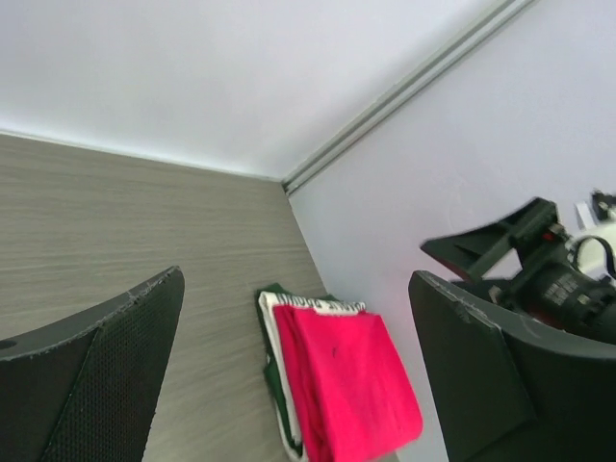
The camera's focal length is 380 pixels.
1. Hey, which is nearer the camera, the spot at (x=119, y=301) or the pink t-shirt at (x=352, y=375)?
the spot at (x=119, y=301)
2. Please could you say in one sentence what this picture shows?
The picture shows a gripper's view of a small pile of pink, white and dark green folded fabric on a grey-brown surface, with black mechanical equipment at the right.
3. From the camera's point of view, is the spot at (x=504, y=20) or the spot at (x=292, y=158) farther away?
the spot at (x=292, y=158)
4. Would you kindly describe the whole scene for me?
Folded fabric in bright pink, white and dark green lies on a grey-brown surface with white panels or walls around it. Two dark gripper fingers reach in from the lower left and lower right. At the right edge there is another black mechanical device, which looks like part of a second gripper or robot arm.
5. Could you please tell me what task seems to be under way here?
The gripper seems to be handling folded clothes or cloths, perhaps to fold or stack them.
